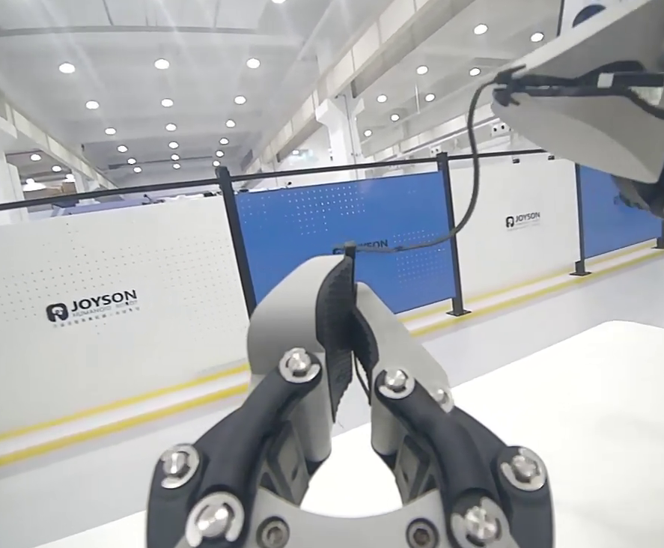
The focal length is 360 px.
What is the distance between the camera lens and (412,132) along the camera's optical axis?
629.0 cm

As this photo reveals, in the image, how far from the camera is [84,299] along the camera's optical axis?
5.594 feet

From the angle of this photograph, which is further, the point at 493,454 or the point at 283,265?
the point at 283,265

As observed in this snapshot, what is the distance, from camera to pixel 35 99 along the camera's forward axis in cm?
557.5

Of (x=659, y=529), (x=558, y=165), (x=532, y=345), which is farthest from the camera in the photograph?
(x=558, y=165)

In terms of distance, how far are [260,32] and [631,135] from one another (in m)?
6.605

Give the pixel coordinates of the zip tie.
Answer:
[474,167]

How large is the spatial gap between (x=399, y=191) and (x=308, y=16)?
4.493 meters

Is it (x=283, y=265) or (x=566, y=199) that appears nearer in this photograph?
(x=283, y=265)

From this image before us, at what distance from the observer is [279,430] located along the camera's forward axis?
78mm

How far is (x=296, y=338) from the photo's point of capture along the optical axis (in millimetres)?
97

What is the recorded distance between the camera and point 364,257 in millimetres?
2293

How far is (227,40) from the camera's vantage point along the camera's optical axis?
5.468 metres

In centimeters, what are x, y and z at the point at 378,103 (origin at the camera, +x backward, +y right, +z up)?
(-646.6, 83.4, 306.3)

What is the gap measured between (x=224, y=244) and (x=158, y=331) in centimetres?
57.4

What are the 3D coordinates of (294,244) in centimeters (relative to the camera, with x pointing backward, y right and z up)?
(-211.5, -21.5, 17.3)

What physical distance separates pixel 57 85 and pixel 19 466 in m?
6.203

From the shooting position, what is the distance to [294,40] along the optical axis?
5.747 meters
